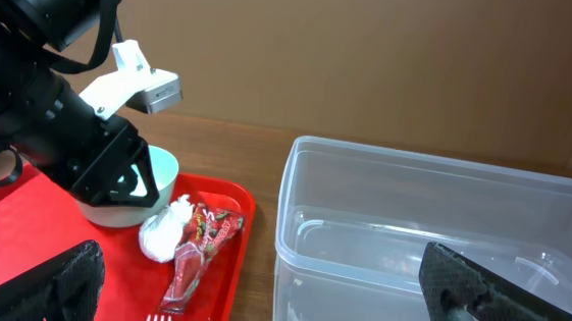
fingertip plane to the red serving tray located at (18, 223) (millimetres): 205
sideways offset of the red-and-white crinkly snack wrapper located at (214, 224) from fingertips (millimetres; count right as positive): -53
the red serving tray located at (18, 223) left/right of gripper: left
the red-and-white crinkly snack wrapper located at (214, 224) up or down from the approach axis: down
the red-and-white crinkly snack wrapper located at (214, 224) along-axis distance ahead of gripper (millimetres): 213
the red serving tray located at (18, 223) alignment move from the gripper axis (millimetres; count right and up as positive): (-260, -158)
